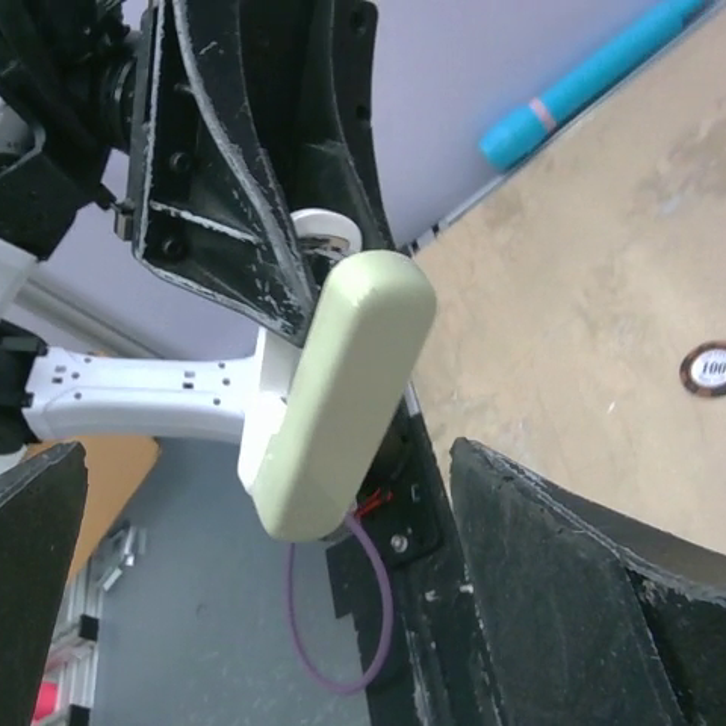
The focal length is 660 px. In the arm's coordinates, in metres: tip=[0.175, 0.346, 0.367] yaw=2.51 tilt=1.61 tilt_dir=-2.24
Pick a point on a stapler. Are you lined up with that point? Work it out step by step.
Stapler: at (342, 394)
Where the gripper would land if lowered vertically: below the picture
Offset right in the picture ≈ 0.012 m
Offset up in the picture ≈ 0.034 m
Picture right, in the arm's axes = (cos(yaw), sin(yaw)) = (cos(2.51), sin(2.51)) = (-0.807, 0.590)
Picture up, in the arm's axes = (-sin(yaw), cos(yaw)) = (-0.590, -0.807)
Move = offset right · picture right + offset up · picture up = 0.012 · (-0.807, 0.590) + 0.034 · (-0.590, -0.807) = (-0.030, -0.020) m
Target = tip + move = (0.175, 0.346) + (-0.030, -0.020) = (0.145, 0.326) m
Distance to move = √((-0.030)² + (-0.020)²) = 0.036 m
Lined up (within 0.02 m)? 0.036 ≥ 0.02, so no
